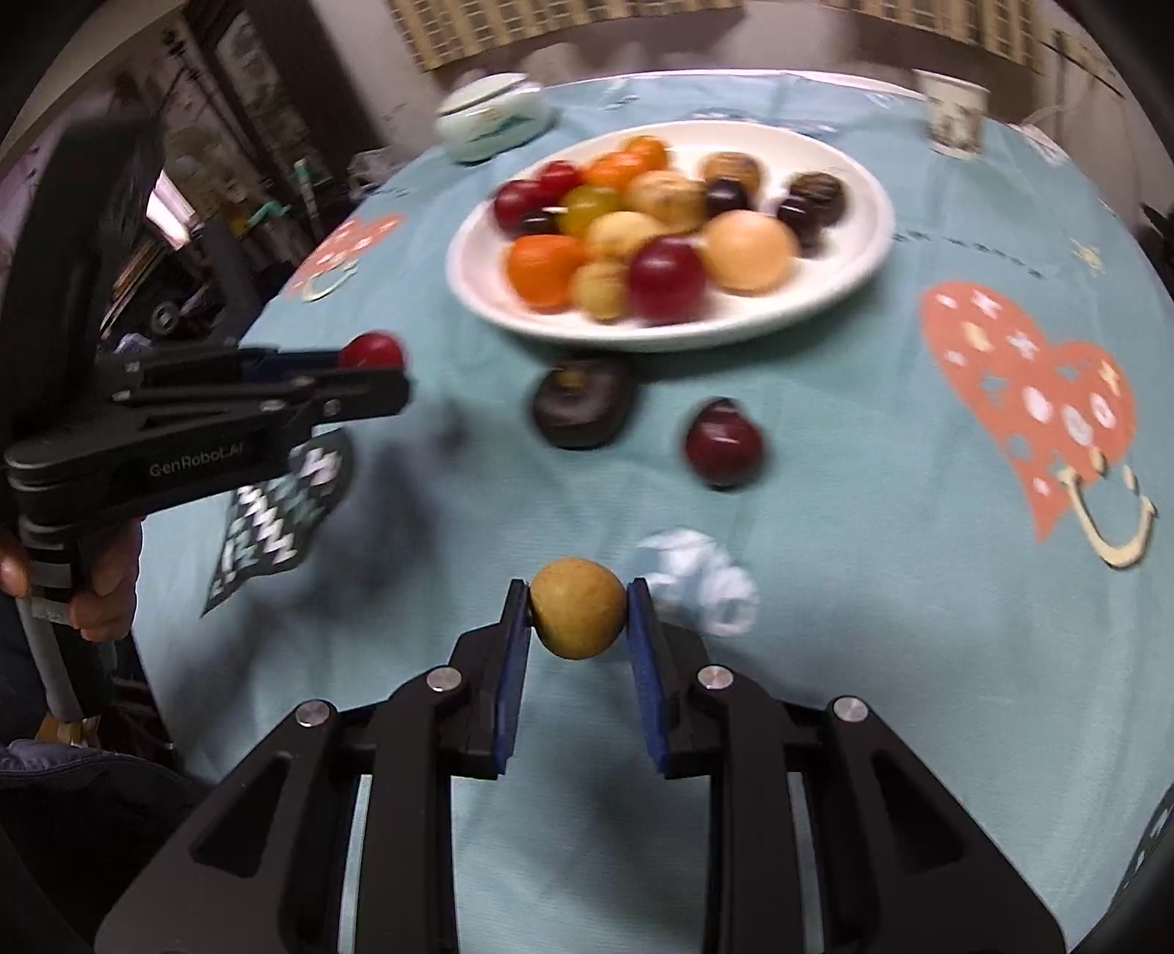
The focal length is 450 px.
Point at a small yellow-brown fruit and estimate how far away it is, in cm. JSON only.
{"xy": [577, 597], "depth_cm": 11.0}
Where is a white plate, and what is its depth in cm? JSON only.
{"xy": [467, 260], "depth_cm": 24.0}
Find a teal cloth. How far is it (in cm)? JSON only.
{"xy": [580, 853], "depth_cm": 11.1}
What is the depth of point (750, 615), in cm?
13.6
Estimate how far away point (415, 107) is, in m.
1.029
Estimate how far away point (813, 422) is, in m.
0.158
